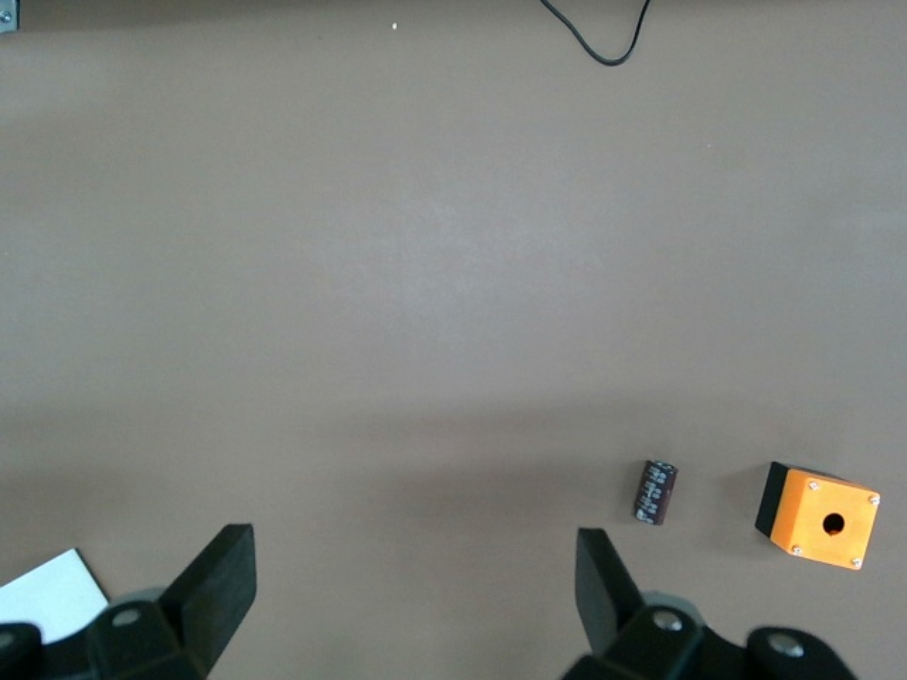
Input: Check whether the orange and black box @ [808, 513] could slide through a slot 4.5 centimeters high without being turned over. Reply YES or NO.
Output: NO
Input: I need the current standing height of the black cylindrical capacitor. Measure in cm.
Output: 2.7
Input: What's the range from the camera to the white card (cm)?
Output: 56.6
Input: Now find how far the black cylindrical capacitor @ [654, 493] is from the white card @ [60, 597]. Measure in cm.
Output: 62.7
